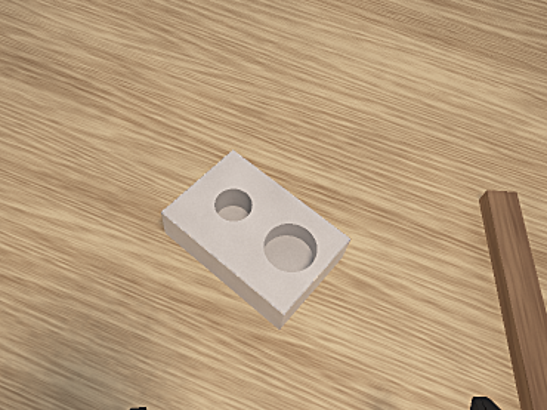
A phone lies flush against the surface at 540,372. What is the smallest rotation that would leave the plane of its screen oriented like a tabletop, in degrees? 0 degrees.
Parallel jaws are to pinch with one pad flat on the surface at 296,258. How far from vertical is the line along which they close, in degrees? 0 degrees.
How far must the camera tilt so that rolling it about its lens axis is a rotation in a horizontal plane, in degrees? 31 degrees.
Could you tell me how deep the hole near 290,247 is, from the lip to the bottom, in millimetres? 12 millimeters.
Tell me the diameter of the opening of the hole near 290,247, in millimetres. 23 millimeters.
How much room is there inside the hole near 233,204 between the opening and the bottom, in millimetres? 15 millimeters.
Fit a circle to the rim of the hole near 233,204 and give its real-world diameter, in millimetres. 17 millimeters.
